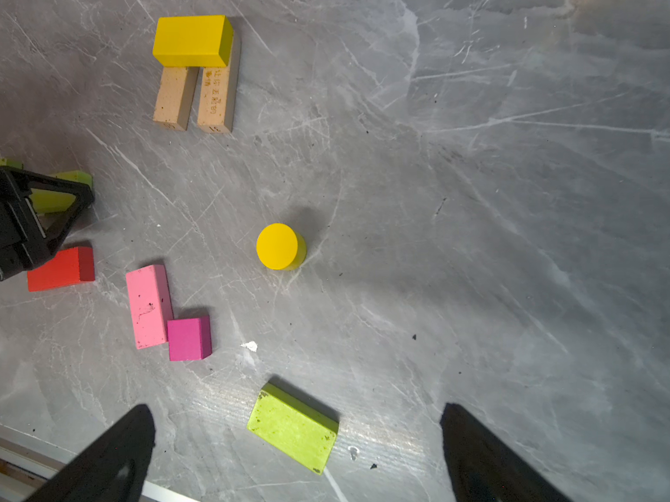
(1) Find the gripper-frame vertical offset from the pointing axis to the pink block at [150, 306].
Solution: 5.6 cm down
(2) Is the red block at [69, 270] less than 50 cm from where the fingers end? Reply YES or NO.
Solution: YES
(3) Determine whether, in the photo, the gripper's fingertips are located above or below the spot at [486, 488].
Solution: Above
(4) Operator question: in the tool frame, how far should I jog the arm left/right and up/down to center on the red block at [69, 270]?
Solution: 19.8 cm left / 4.2 cm down
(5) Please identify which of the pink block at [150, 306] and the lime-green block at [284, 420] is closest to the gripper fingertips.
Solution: The lime-green block
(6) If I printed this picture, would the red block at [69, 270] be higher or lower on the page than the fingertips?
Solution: Higher
